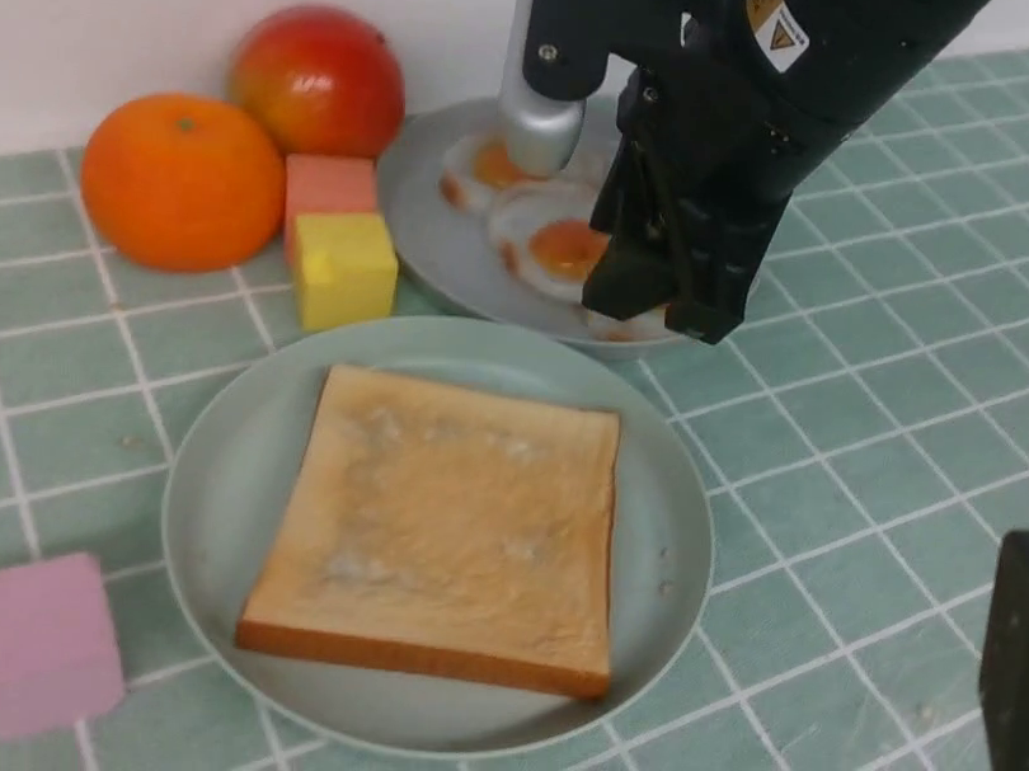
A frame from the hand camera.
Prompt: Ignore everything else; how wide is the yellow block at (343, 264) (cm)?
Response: around 3.9 cm

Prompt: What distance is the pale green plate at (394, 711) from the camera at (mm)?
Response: around 349 mm

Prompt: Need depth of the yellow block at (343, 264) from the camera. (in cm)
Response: around 44.9 cm

